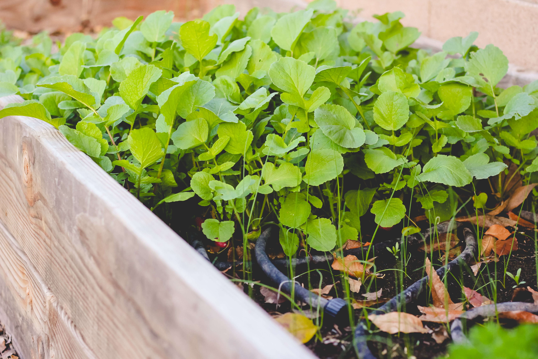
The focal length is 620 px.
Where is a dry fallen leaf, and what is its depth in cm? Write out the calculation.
Pixel: (397, 323)
Opposite edges: (368, 318), (427, 330)
Apparent span = √((427 − 368)² + (330 − 318)²) = 60 px
True span ≈ 6.6 cm
Distance = focal length × true span ÷ apparent span = 620 × 6.6 ÷ 60 = 68.2 cm
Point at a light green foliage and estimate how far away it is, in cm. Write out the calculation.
Pixel: (446, 171)
Opposite edges: (423, 168), (472, 176)
Apparent span = √((472 − 423)² + (176 − 168)²) = 50 px
True span ≈ 6.0 cm
Distance = focal length × true span ÷ apparent span = 620 × 6.0 ÷ 50 = 74.4 cm
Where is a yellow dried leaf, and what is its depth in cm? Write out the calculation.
Pixel: (298, 326)
Opposite edges: (278, 316), (313, 335)
Apparent span = √((313 − 278)² + (335 − 316)²) = 40 px
True span ≈ 4.2 cm
Distance = focal length × true span ÷ apparent span = 620 × 4.2 ÷ 40 = 65.1 cm
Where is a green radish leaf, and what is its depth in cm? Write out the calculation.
Pixel: (72, 89)
Opposite edges: (42, 79), (100, 100)
Apparent span = √((100 − 42)² + (100 − 79)²) = 62 px
True span ≈ 7.9 cm
Distance = focal length × true span ÷ apparent span = 620 × 7.9 ÷ 62 = 79.0 cm
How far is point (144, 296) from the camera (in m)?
0.597
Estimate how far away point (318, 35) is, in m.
0.984
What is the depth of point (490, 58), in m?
0.905
